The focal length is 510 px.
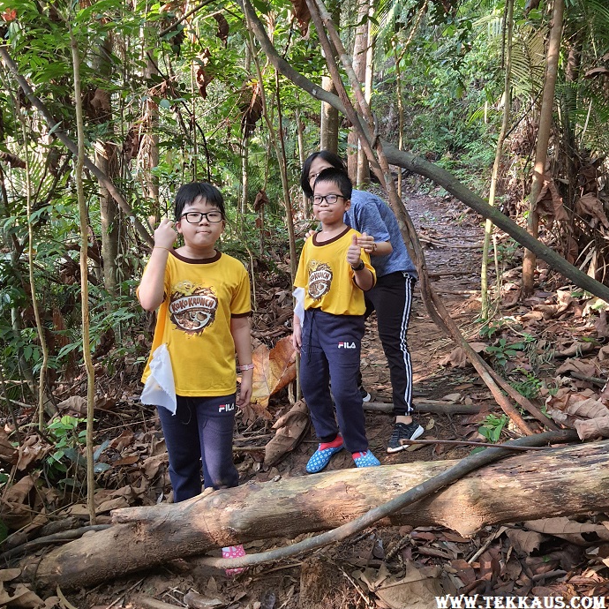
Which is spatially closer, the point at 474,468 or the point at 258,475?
the point at 474,468

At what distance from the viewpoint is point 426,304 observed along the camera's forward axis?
2.28 meters

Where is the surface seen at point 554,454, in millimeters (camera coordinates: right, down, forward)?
(922, 555, 1865)

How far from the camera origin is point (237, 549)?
96.0 inches

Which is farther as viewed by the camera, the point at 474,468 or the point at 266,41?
the point at 266,41

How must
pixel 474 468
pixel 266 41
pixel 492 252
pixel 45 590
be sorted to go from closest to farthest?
pixel 474 468
pixel 45 590
pixel 266 41
pixel 492 252

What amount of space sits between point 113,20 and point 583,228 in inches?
186

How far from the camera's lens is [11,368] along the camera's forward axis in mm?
3795

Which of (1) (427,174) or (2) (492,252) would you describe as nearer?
(1) (427,174)

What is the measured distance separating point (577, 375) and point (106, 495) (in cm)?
314

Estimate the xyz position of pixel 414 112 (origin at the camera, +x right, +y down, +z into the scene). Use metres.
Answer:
(4.68, -8.18, 21.58)

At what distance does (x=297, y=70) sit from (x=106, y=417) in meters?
3.48

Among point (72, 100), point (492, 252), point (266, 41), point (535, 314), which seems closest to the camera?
point (266, 41)

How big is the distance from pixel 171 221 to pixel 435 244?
7.64 m

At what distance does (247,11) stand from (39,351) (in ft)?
8.81

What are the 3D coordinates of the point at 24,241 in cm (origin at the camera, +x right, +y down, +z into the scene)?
(-193, -43, 348)

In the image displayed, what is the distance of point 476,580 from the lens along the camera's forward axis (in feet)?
7.02

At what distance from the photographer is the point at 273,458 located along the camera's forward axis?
3.24 m

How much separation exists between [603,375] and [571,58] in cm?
382

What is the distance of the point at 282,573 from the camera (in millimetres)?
2330

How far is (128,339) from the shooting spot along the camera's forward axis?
4.43 m

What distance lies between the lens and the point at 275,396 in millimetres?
3939

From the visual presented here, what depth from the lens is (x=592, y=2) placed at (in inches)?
186
